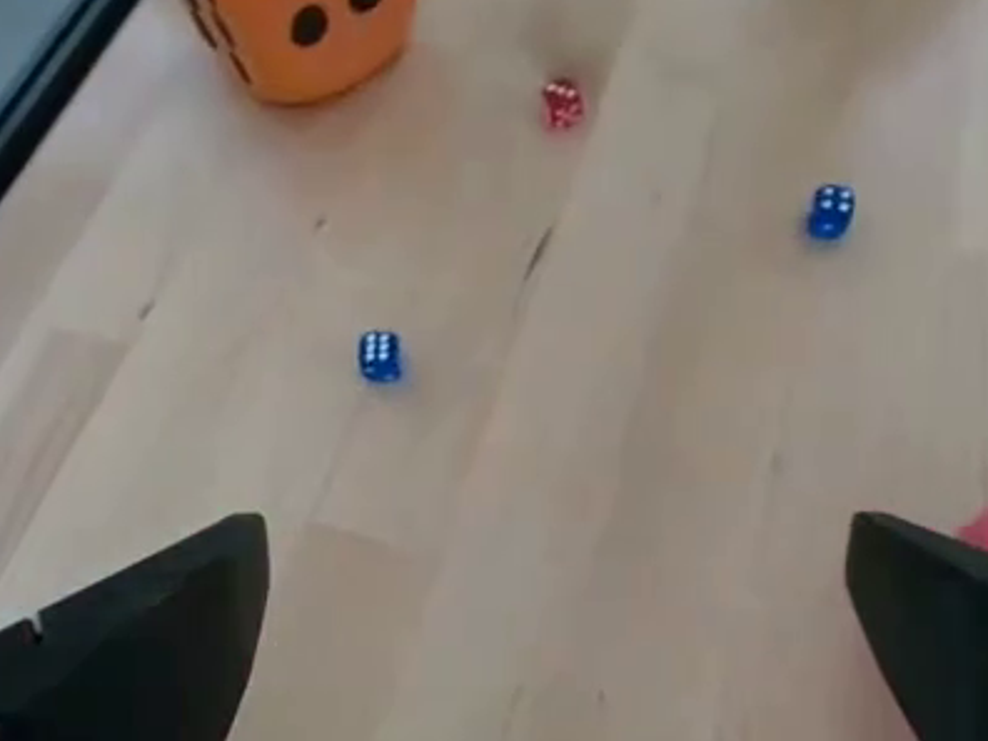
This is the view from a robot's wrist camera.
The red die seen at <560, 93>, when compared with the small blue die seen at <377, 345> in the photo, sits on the right.
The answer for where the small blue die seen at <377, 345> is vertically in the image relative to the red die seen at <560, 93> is down.
